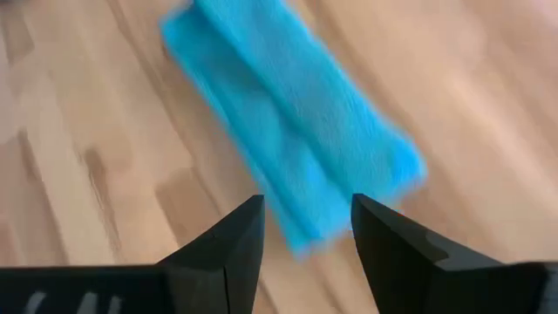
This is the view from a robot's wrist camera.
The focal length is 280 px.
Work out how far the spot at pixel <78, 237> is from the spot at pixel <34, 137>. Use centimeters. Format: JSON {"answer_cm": 10.6}
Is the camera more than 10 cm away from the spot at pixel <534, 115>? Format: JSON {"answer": true}
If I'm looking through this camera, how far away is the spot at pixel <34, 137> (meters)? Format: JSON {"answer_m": 0.253}
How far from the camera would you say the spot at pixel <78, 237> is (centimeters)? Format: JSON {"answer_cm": 22.5}
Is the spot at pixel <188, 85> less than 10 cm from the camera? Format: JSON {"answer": false}
